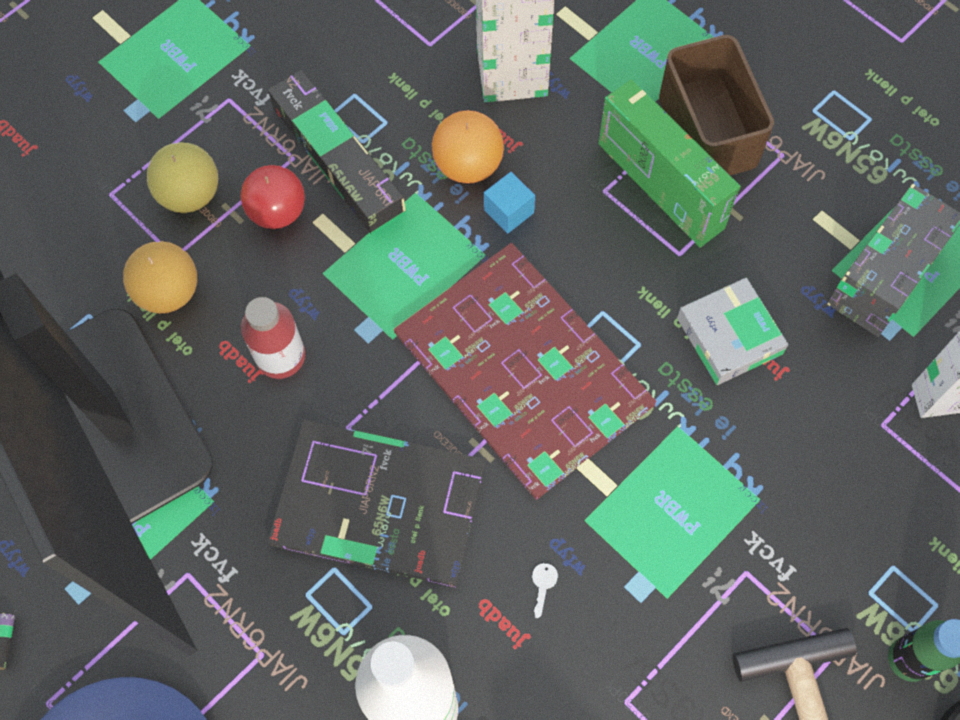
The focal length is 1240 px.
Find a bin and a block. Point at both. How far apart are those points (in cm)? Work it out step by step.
Bin: at (717, 102), depth ≈ 139.1 cm
Block: at (509, 202), depth ≈ 130.7 cm
Offset across the image ≈ 26.5 cm
Depth offset = 139.1 - 130.7 = 8.4 cm
Distance = sqrt(offset across the image^2 + depth offset^2) = sqrt(26.5^2 + 8.4^2) = 27.8 cm
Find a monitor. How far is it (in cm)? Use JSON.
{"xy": [123, 439], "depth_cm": 124.5}
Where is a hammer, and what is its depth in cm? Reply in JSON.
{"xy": [797, 665], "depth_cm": 114.1}
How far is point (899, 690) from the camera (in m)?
1.156
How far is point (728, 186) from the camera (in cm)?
124.9
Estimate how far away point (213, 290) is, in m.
1.316
